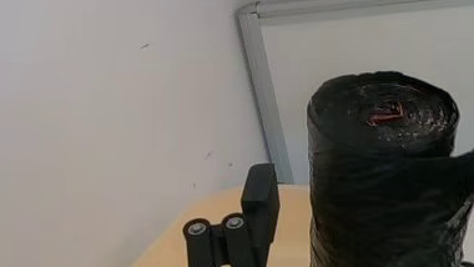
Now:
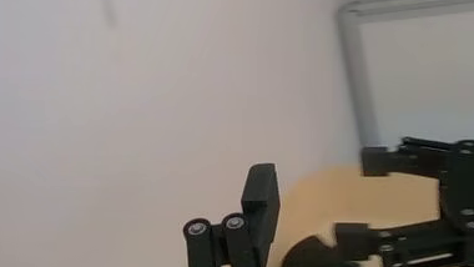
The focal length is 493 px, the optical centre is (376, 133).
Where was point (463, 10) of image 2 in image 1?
[371, 12]
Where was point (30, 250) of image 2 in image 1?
out of view
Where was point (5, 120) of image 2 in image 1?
out of view
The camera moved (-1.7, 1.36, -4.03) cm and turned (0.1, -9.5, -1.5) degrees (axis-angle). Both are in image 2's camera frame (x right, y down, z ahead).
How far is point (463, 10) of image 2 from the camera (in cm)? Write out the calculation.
Match in image 1: (371, 12)
Lens distortion: small
Corrected for the turn = (371, 12) rotated by (-0.1, 9.5, 1.5) degrees = (457, 12)
Shift in x = 457 - 463 = -6 px, too small to triangulate
Depth by eye ≈ 74.1 cm
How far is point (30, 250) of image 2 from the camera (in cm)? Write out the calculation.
Match in image 1: out of view, so can't triangulate
Depth by eye ≈ 38.6 cm
